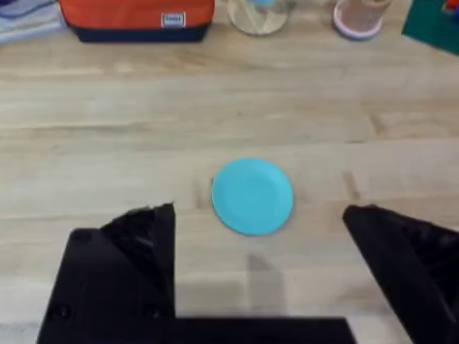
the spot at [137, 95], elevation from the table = 0.00 m
